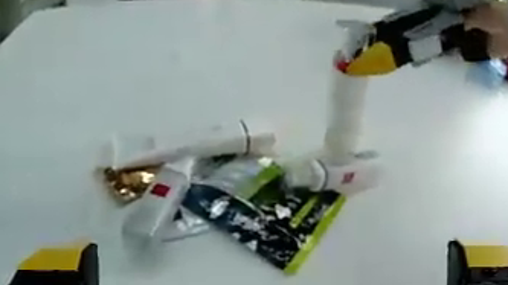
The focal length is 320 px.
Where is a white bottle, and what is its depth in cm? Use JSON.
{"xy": [237, 137], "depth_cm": 35.9}
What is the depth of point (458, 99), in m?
0.60
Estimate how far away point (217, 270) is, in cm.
23.8
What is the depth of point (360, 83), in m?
0.32
